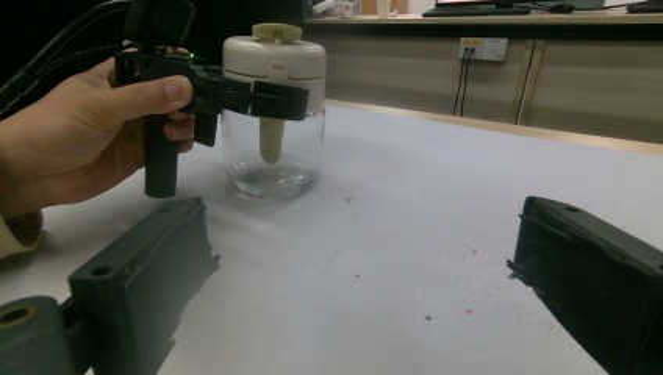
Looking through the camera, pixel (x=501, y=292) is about 0.186 m away.
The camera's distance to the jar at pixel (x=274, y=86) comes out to 0.227 m.
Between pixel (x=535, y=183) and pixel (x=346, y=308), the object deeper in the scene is pixel (x=535, y=183).
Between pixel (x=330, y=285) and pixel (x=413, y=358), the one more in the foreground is pixel (x=413, y=358).
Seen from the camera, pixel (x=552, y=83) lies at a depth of 1.256 m.
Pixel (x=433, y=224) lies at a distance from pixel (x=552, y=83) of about 1.326 m.
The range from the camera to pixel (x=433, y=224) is 0.244 m.
